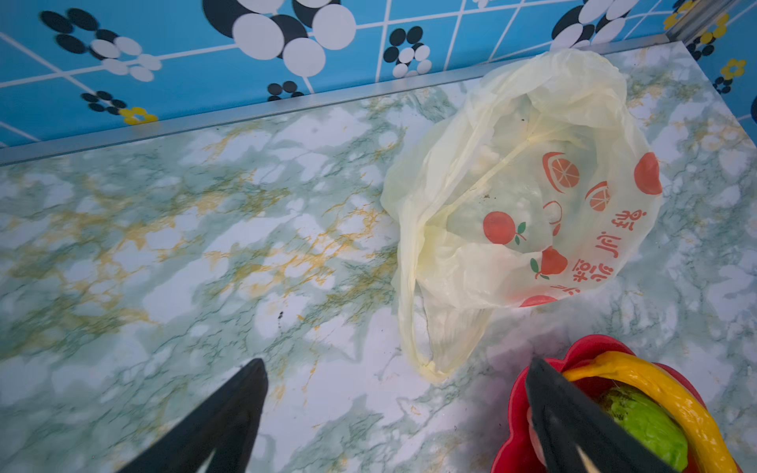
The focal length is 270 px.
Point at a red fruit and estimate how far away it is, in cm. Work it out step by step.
Pixel: (647, 168)
Edge pixels: (644, 155), (649, 194)
Apparent size = sqrt((649 - 644)^2 + (194 - 155)^2) = 39 px
Real size: about 4.2 cm
Distance = focal length * real size / apparent size = 270 * 4.2 / 39 = 29.1 cm
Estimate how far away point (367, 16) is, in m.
0.340
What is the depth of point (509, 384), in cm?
30.4
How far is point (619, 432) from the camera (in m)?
0.058
